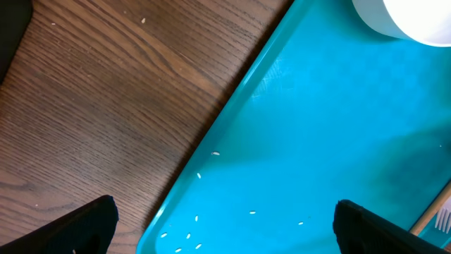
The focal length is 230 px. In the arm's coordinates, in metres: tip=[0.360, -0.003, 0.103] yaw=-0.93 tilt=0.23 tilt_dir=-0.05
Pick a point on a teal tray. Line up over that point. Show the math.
Teal tray: at (329, 132)
Spot straight below the gripper: (207, 133)
Offset right in the picture ~ 0.113 m
Offset up in the picture ~ -0.003 m
Picture right, in the arm's axes = (cos(yaw), sin(yaw)) = (cos(-0.93), sin(-0.93)) = (0.598, -0.802)
Picture up, in the arm's axes = (-sin(yaw), cos(yaw)) = (0.802, 0.598)
Move = offset right * picture right + offset up * picture up = 0.113 * (0.598, -0.802) + (-0.003) * (0.802, 0.598) = (0.065, -0.092) m
Target = tip + move = (0.360, -0.003) + (0.065, -0.092) = (0.425, -0.095) m
Length of the move = sqrt(0.065**2 + (-0.092)**2) = 0.113 m
Lined up before the move (within 0.02 m)? 0.113 >= 0.02, so no
